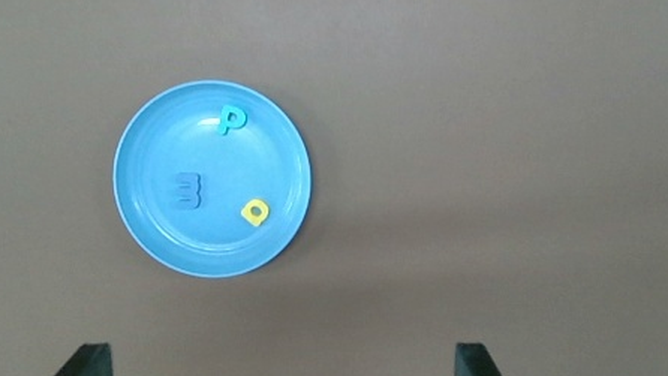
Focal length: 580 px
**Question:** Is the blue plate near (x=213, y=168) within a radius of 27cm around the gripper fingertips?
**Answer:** no

